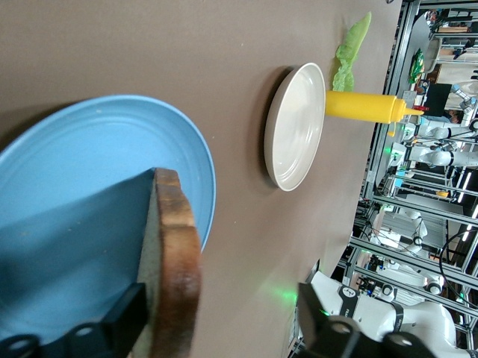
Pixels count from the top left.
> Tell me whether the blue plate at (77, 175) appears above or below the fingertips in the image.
above
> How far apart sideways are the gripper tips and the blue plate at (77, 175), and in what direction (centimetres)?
left: 9.6 cm
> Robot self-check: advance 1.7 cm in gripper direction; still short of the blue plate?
yes
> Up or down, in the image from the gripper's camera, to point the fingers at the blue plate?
up
